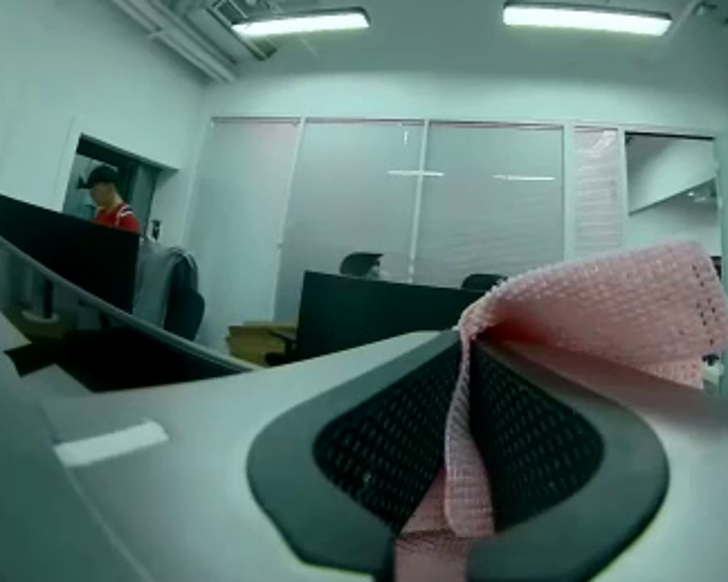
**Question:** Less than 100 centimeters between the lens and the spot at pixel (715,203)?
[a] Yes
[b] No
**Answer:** [b] No

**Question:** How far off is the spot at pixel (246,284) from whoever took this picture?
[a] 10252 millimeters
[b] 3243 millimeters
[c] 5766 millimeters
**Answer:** [b] 3243 millimeters

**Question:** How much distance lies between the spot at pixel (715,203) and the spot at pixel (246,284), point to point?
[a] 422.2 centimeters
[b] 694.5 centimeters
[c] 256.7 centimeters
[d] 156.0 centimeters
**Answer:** [a] 422.2 centimeters

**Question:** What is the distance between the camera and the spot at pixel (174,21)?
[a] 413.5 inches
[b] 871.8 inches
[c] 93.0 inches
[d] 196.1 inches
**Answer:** [c] 93.0 inches

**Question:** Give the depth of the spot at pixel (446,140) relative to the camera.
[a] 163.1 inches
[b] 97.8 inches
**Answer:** [b] 97.8 inches

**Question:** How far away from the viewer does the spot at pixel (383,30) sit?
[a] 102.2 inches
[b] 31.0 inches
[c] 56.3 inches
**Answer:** [a] 102.2 inches

